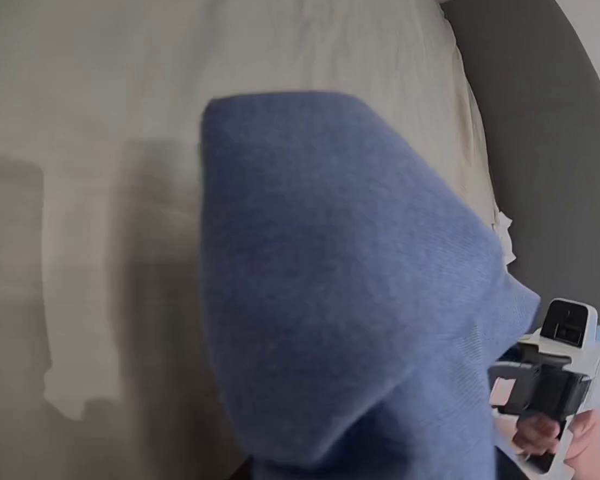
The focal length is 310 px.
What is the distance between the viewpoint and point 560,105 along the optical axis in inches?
28.02

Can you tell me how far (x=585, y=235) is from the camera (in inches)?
25.08

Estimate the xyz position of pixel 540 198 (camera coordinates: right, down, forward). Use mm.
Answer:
(726, -152, 747)

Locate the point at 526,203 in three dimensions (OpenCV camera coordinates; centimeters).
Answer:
(69.1, -13.3, 77.9)

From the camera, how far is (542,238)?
28.81 inches

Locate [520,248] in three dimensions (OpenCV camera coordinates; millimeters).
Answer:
(669, 13, 776)

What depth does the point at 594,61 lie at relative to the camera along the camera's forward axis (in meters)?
0.66

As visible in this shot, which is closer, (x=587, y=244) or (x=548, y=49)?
(x=587, y=244)

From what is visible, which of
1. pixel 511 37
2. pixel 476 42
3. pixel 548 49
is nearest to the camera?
pixel 548 49

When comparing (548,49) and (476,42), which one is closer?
(548,49)

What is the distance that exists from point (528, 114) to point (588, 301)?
65.6cm

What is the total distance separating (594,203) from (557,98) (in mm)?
398

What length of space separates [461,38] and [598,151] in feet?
2.37

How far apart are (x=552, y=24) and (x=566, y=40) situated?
104 millimetres

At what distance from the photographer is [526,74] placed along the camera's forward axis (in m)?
0.80

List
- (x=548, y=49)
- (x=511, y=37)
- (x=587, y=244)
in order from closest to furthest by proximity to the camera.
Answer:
(x=587, y=244) → (x=548, y=49) → (x=511, y=37)

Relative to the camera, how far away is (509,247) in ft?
2.46

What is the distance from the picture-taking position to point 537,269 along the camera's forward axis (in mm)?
733

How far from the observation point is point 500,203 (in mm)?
839

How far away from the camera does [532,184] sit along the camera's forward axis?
770 mm

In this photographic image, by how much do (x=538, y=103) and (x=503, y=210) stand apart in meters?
0.41

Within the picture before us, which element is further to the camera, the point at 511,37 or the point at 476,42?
the point at 476,42

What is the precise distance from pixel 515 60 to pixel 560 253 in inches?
29.32
